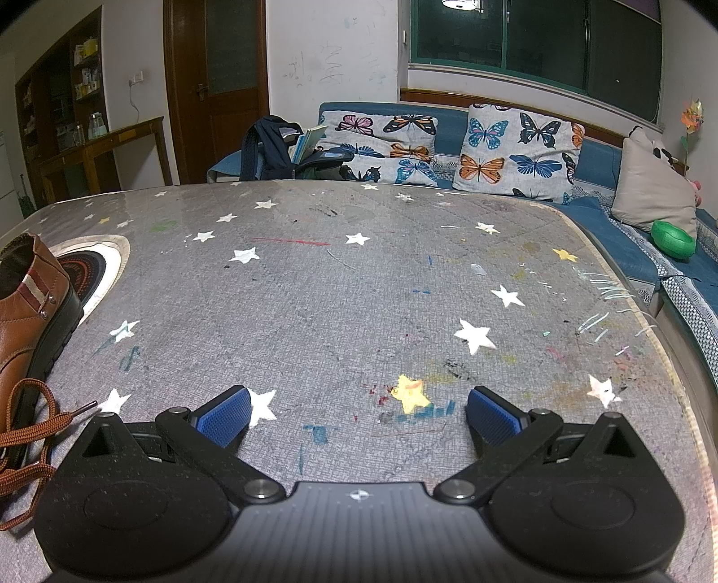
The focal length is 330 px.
depth check: the spot at [566, 280] beyond the spot at [113, 186]?
no
How far does the camera sit from the spot at [365, 438]? Measure in meters. Round it. Use a full sentence.
Looking through the camera, the spot at [365, 438] is about 0.14 meters away.
Of the two, the spot at [341, 158] and the spot at [454, 174], which one is farther back? Use a full sentence.
Between the spot at [341, 158] and the spot at [454, 174], the more distant from the lens is the spot at [454, 174].
Quick check: how far is the spot at [114, 301] from the spot at [113, 186]? Measure in meters. Round it. Use a full sentence.
The segment joining the spot at [114, 301] and the spot at [113, 186] has a length of 2.96 meters.
Pick the nearer of the spot at [114, 301] and the spot at [132, 167]. Use a full sentence.
The spot at [114, 301] and the spot at [132, 167] differ in depth, and the closer of them is the spot at [114, 301].
Give me the direct distance from the spot at [132, 167] to the spot at [566, 280]. Measure in meters. Round it. Use a full sentence.
Taking depth into account, the spot at [132, 167] and the spot at [566, 280] are 3.00 meters apart.
